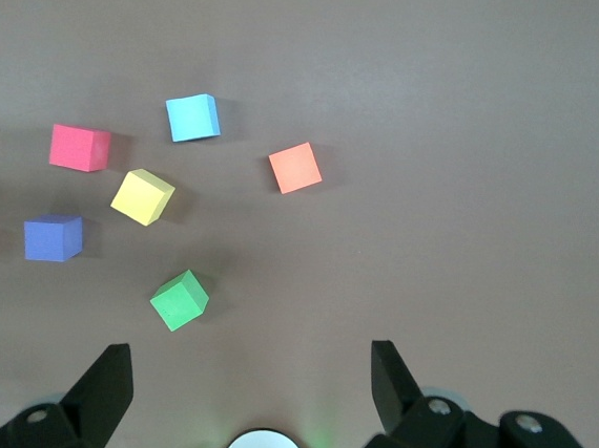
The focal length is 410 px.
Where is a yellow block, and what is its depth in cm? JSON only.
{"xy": [142, 198], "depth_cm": 60.5}
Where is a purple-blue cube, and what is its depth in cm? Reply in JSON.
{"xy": [53, 236], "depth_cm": 61.2}
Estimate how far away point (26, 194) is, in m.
0.665
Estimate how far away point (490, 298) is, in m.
0.682
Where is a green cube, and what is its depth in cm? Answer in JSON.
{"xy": [179, 301], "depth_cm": 62.9}
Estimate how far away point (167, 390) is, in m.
0.720
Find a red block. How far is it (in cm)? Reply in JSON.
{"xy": [79, 147], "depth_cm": 59.1}
